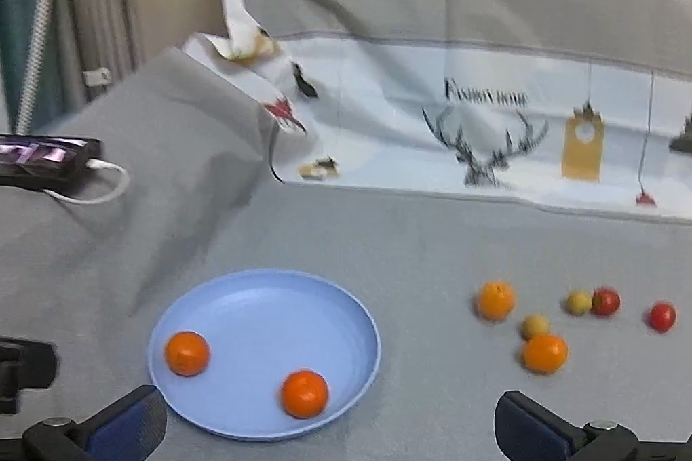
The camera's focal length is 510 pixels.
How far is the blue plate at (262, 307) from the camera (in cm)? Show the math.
Real size ≈ 20.0 cm
Opposite edges: (147, 355), (380, 355)
Size in pixels = 380 - 147 = 233 px
Distance = focal length × real size / size in pixels = 510 × 20.0 / 233 = 43.8 cm
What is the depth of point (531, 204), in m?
0.638
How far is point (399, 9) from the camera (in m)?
0.663
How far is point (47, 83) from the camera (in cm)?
81.7
